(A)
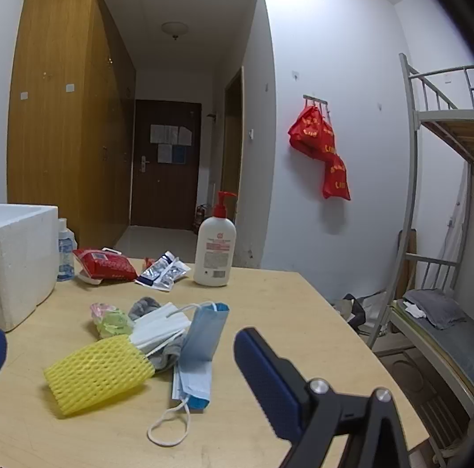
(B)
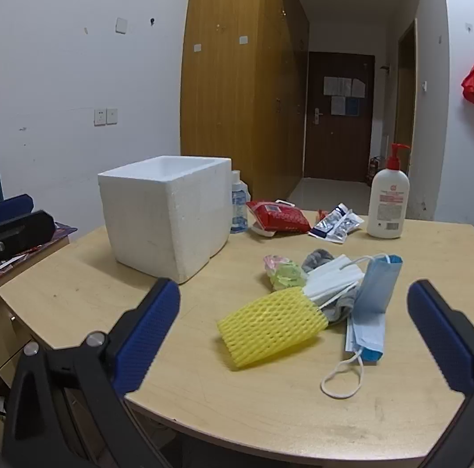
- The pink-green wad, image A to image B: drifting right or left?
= right
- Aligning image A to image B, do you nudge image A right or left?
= right
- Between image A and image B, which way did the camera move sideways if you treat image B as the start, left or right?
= right
